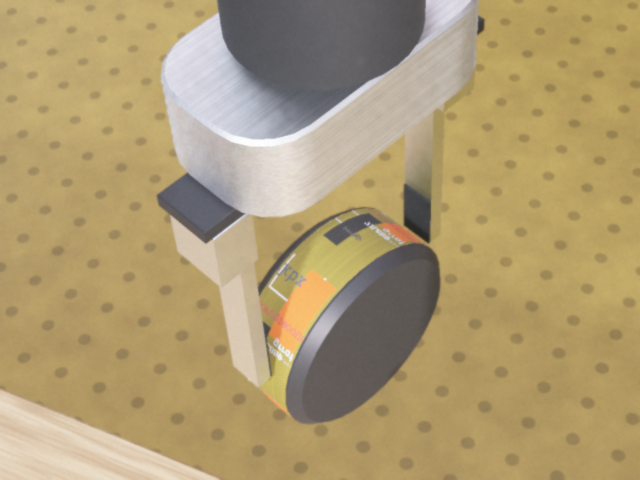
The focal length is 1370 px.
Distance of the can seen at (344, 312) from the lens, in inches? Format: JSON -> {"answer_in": 19.7}
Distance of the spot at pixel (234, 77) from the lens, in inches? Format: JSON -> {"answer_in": 16.0}
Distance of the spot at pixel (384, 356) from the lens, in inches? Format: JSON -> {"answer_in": 21.6}
